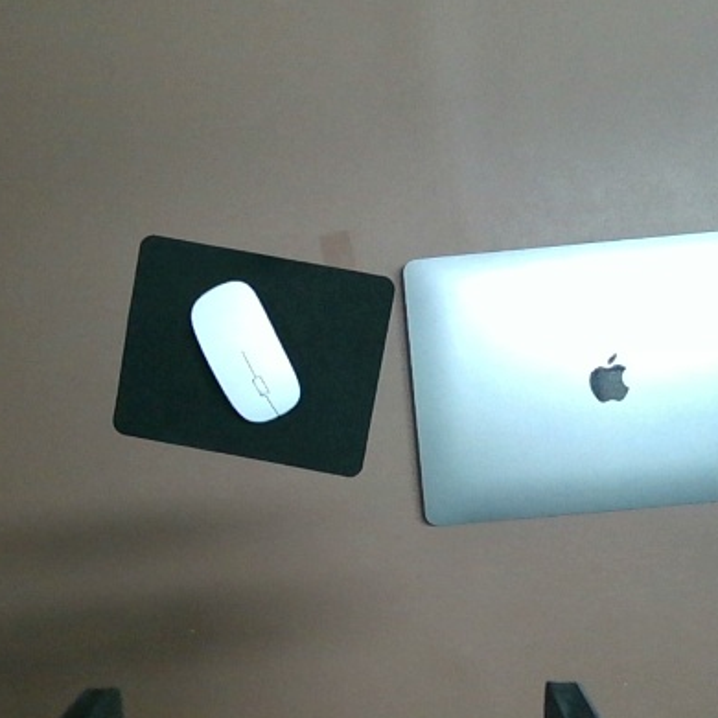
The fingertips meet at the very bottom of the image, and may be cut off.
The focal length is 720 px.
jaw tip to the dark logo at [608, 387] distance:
44.9 centimeters.
